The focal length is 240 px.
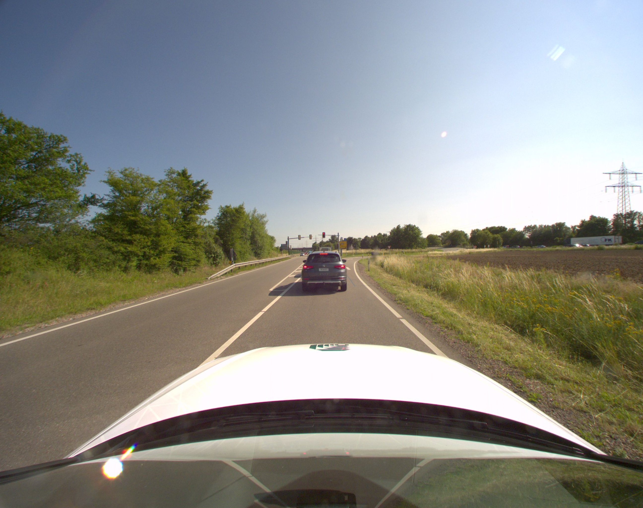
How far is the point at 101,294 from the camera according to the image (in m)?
8.72

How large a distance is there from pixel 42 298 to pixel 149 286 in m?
3.59

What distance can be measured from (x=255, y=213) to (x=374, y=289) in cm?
3460

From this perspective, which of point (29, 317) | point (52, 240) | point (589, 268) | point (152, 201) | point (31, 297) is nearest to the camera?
point (29, 317)

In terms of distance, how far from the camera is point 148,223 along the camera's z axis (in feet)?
47.1

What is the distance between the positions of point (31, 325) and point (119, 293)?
11.2 feet

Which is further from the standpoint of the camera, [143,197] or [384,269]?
[384,269]

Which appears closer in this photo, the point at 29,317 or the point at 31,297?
the point at 29,317

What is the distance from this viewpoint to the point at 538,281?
767 centimetres

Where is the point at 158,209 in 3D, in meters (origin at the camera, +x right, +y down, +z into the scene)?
(-10.31, -2.60, 14.77)

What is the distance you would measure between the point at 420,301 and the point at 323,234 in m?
53.0

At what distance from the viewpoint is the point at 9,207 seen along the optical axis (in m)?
10.3

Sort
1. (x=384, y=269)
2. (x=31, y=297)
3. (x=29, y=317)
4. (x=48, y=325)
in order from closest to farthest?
(x=48, y=325)
(x=29, y=317)
(x=31, y=297)
(x=384, y=269)

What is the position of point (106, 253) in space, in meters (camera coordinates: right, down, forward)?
(-10.44, 0.07, 11.45)

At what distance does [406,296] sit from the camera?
26.2 ft

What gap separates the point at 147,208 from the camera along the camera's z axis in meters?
15.0

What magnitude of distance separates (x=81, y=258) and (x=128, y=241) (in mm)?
4774

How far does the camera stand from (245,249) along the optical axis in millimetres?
33172

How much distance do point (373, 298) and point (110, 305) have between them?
850 cm

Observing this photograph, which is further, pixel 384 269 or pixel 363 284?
pixel 384 269

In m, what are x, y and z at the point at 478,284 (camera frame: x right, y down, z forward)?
(5.22, 1.08, 8.24)

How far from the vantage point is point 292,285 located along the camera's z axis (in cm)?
1148

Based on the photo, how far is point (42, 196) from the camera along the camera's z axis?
10.4m
